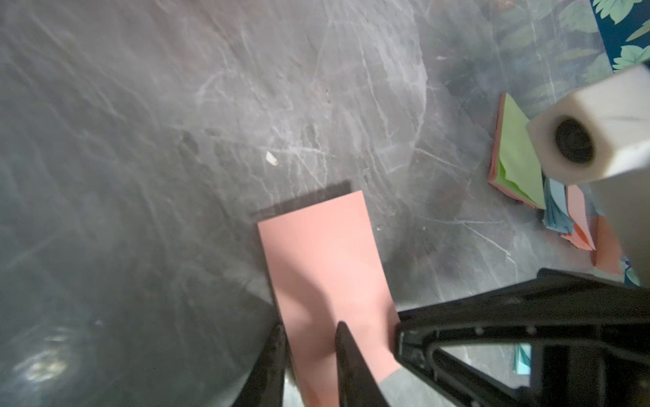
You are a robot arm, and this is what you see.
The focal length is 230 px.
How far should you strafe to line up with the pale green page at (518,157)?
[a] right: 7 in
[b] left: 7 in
[a] right: 7 in

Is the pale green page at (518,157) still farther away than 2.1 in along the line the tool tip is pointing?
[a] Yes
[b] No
[a] Yes

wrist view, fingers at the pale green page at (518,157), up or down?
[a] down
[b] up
[b] up

